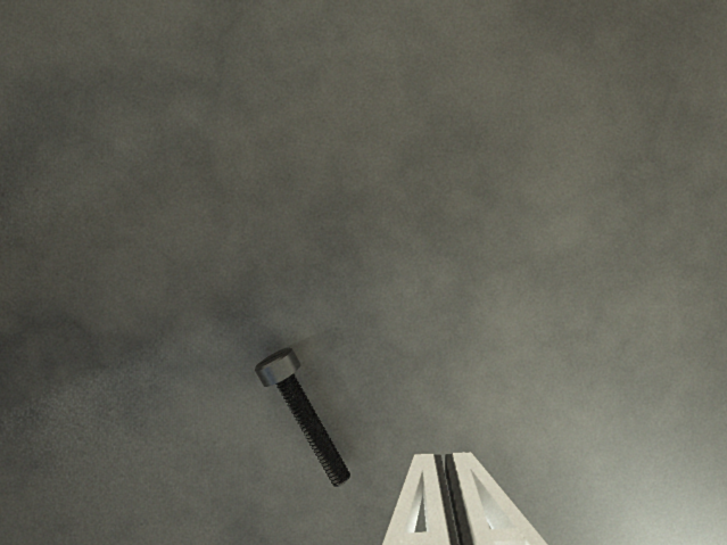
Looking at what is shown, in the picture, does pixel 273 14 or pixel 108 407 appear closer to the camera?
pixel 273 14

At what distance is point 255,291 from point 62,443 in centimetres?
9.8

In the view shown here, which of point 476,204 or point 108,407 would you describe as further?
point 108,407

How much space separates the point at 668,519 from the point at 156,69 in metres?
0.27

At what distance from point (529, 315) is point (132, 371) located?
15.4cm

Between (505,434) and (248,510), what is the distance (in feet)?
0.36

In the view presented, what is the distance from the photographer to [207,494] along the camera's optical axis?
186mm

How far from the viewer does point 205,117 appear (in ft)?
0.54

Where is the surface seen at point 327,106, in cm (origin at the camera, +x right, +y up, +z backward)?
(-1.2, 5.9, -16.0)

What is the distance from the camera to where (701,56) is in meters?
0.15

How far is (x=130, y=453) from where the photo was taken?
7.29 inches

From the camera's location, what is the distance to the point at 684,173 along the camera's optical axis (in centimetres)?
15.5

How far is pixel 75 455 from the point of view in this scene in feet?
0.61

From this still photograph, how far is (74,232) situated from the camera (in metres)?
0.17

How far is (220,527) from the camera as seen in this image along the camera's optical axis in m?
0.19

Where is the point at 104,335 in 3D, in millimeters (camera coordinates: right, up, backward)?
(-96, -23, -178)
